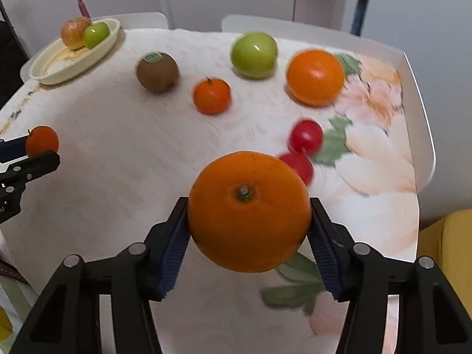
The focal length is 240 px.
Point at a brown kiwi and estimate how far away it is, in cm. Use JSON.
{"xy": [156, 69], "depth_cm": 23.4}
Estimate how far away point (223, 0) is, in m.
1.096
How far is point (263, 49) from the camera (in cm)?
23.3
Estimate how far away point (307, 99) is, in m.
0.223
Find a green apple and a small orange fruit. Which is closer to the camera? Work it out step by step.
Green apple: at (256, 51), depth ~ 23.4 cm
Small orange fruit: at (315, 75), depth ~ 20.7 cm
Depths: 20.7 < 23.4
Answer: small orange fruit
